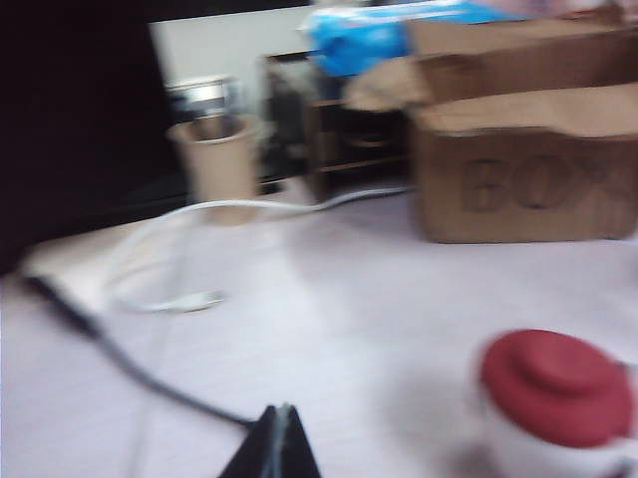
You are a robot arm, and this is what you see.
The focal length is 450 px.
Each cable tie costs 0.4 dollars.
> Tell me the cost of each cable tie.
Each cable tie costs 0.4 dollars.
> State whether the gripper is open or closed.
It appears closed.
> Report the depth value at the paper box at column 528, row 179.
364 millimeters.
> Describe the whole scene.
A pale tabletop holds an open cardboard box, a tan cup with items in it, and a white object with a red top. A white cable and a black cable lie across the surface, and a large dark object stands on the left. The dark tip of a gripper shows at the bottom edge, and the image is quite blurry.
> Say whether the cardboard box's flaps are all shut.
No, the box is open with its flaps folded outward.
